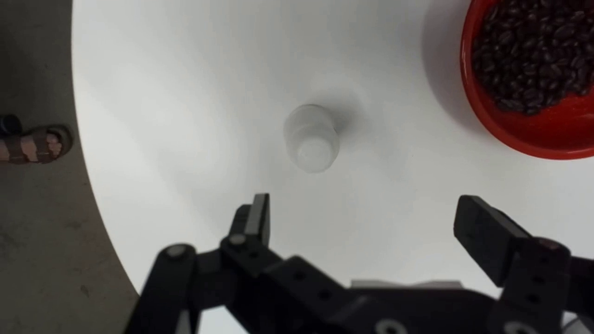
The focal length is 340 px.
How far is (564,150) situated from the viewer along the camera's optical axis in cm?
24.6

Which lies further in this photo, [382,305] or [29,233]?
[29,233]

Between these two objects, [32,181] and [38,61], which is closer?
[38,61]

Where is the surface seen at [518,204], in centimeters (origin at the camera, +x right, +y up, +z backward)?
(20.4, -3.4, -31.3)

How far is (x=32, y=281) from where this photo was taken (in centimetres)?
123.7

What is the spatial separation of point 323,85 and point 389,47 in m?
0.059

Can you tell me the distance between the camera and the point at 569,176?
0.302m

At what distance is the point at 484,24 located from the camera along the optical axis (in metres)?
0.254

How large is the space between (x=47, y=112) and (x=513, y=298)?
1.218 m

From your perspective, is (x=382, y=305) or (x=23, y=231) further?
(x=23, y=231)

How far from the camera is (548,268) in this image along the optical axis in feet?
0.318

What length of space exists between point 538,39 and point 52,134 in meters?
1.151

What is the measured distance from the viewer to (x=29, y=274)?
1.229 meters

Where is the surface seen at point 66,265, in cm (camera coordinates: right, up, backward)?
(-81.7, -34.8, -121.1)

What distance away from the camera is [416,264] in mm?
339

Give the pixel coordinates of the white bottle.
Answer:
(312, 139)

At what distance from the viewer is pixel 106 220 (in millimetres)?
334

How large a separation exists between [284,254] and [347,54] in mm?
197

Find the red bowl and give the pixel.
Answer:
(533, 132)
